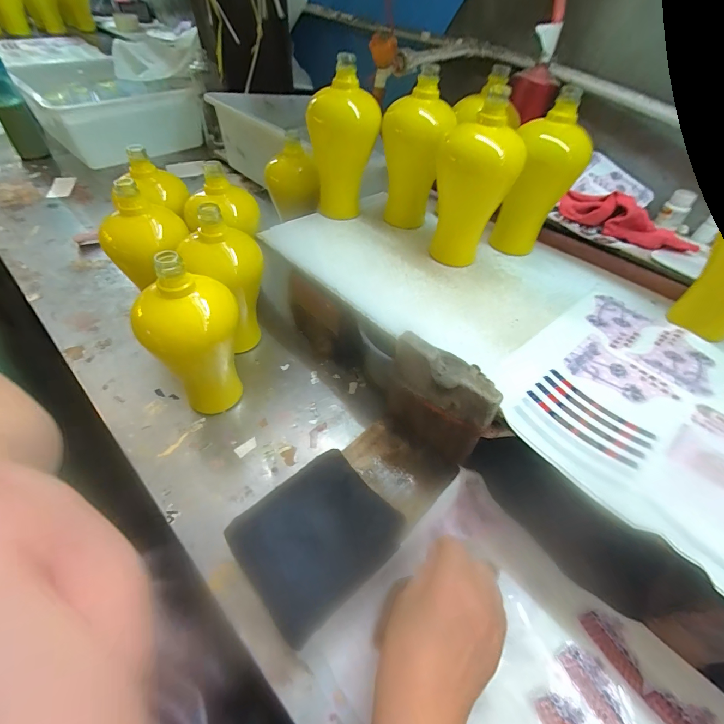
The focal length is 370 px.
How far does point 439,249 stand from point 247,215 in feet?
0.974

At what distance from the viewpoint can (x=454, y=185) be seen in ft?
1.547

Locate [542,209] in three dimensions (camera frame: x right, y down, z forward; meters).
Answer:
(0.262, -0.222, 0.540)

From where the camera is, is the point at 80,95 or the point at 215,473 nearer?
the point at 215,473

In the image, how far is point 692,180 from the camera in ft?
2.214

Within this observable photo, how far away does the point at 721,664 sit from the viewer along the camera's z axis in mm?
306

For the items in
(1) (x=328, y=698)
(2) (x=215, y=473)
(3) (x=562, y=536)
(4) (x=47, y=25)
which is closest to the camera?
(1) (x=328, y=698)

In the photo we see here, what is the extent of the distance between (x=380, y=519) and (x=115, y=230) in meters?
0.472

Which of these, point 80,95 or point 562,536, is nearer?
point 562,536

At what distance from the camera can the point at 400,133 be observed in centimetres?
52.7

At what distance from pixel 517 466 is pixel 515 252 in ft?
1.125

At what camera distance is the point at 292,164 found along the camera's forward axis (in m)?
0.628

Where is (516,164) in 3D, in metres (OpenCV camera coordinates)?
(0.186, -0.238, 0.448)

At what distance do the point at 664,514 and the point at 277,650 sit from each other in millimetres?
349

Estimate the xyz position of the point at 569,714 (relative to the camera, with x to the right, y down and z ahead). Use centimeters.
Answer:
(17.5, 29.7, 31.3)

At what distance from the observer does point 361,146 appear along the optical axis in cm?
58.2

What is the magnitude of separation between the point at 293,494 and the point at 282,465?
8.8cm

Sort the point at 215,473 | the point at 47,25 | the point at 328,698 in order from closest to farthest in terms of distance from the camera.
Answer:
1. the point at 328,698
2. the point at 215,473
3. the point at 47,25

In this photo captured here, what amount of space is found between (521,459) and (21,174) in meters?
1.166

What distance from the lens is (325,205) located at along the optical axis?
2.325 feet

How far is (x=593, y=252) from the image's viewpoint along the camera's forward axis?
59.5 centimetres

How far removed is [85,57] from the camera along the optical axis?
91.6 centimetres

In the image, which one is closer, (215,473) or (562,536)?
(562,536)
